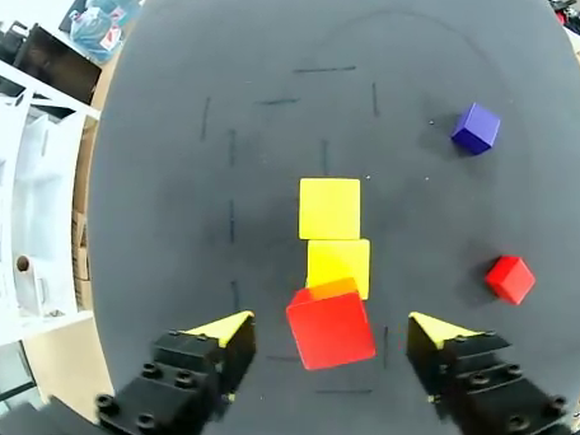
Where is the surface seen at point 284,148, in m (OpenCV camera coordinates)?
(-0.006, -0.060, 0.226)

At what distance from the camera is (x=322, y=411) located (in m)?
0.21

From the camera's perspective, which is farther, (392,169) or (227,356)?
(392,169)

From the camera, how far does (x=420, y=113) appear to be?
0.673ft

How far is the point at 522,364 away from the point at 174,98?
0.47 meters

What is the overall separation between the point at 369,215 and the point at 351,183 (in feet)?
0.29

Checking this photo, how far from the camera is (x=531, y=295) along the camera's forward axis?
0.17 m

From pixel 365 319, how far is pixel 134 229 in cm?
25.3

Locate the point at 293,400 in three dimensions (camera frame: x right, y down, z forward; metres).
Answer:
(-0.003, 0.173, 0.213)

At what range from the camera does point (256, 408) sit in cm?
21.8

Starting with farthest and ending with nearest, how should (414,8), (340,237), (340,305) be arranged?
1. (414,8)
2. (340,237)
3. (340,305)

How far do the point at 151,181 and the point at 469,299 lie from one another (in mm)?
326

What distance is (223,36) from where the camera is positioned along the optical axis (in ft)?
0.82

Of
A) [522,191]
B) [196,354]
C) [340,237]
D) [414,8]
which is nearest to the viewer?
[196,354]

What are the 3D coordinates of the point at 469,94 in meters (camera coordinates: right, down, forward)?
(0.169, -0.121, 0.196)

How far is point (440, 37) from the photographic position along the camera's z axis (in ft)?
0.67

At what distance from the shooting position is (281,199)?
22.4 centimetres

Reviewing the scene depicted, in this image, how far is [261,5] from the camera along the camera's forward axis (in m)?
0.24

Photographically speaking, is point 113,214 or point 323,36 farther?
point 113,214

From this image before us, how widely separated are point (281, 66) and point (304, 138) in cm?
8.2

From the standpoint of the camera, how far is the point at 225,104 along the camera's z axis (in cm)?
24.0

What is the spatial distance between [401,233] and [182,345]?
18.3cm

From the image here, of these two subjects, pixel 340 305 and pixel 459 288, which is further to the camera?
pixel 459 288
